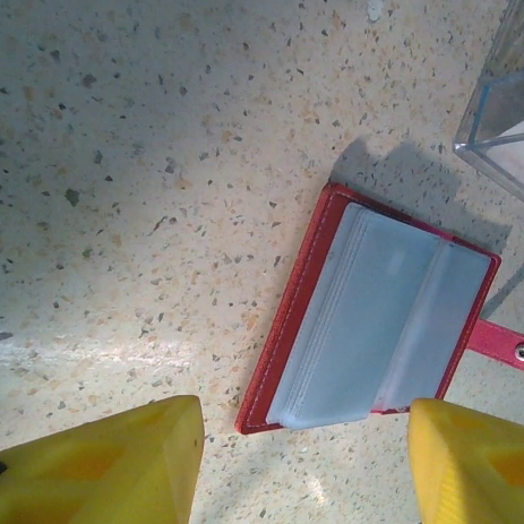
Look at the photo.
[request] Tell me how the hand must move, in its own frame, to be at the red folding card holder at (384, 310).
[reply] right by 3.5 cm, down by 3.6 cm and forward by 9.6 cm
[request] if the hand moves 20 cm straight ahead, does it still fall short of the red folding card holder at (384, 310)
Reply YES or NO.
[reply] NO
